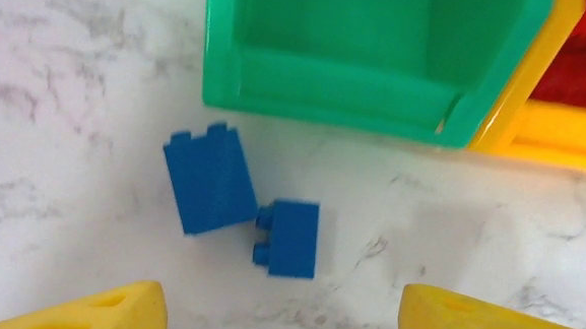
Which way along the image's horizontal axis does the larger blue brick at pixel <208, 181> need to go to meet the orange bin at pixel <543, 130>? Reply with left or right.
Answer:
right
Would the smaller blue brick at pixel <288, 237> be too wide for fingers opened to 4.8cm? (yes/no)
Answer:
no
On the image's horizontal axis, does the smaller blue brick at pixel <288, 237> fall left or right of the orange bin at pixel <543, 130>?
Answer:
left
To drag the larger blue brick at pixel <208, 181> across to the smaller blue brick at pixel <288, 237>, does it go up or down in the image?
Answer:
down
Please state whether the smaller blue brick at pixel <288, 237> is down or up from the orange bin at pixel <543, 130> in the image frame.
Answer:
down
